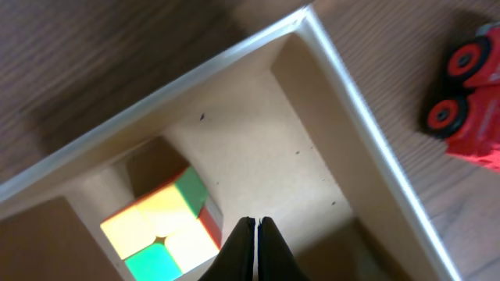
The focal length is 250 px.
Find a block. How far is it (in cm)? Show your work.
Position in the image: (129, 232)
Endpoints: (117, 214), (140, 249)
Size in the image = sqrt((140 - 117)^2 + (249 - 214)^2) = 42 px
Physical size ≈ 2.4 cm
Depth = focal length * physical size / size in the image = 250 * 2.4 / 42 = 14.3 cm
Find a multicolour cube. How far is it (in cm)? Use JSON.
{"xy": [164, 233], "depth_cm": 13.9}
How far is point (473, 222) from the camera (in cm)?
21.0
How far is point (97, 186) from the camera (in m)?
0.187
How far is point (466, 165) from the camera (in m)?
0.205
